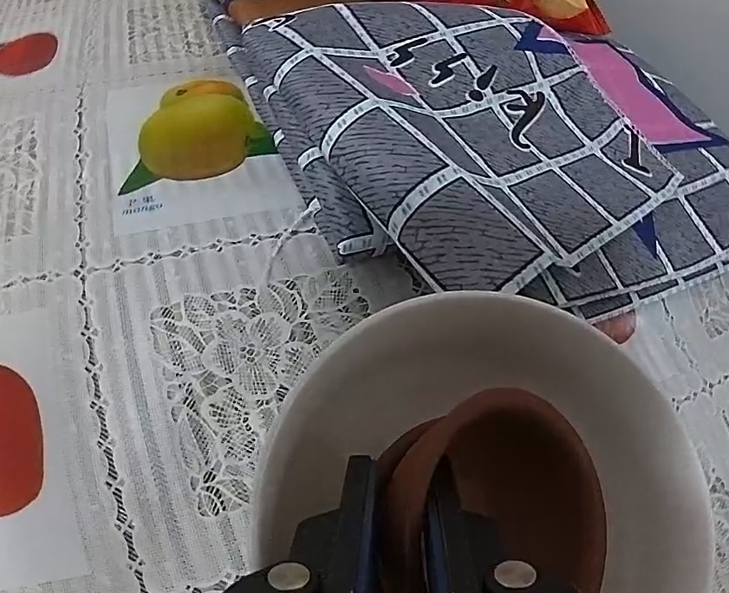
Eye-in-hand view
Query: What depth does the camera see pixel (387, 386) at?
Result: 132 millimeters.
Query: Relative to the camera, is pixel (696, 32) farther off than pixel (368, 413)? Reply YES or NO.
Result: YES.
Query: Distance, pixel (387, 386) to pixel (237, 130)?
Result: 158 millimeters.
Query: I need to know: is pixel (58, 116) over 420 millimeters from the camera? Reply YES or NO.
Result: NO.
